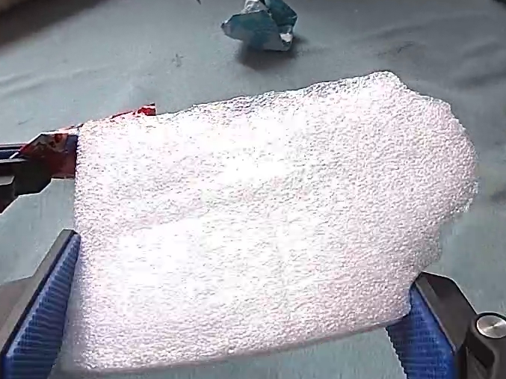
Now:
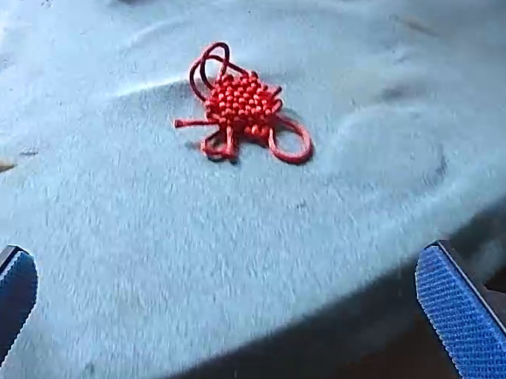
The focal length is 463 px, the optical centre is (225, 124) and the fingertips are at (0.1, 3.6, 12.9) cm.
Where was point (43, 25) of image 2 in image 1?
[175, 85]
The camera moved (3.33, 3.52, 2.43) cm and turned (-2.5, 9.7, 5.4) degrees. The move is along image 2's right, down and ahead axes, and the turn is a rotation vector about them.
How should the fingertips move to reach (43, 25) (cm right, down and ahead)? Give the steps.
Same point in image 1: (175, 85)
Lens distortion: too large to triangulate
Depth by eye ≈ 32.4 cm
Right of the camera ≈ -13.7 cm
Down from the camera ≈ -7.5 cm
Offset = (right, down, depth) - fingertips = (-13.7, -7.5, 32.4) - (0.1, 3.6, 12.9) = (-13.8, -11.1, 19.5) cm
Between the fingers? no
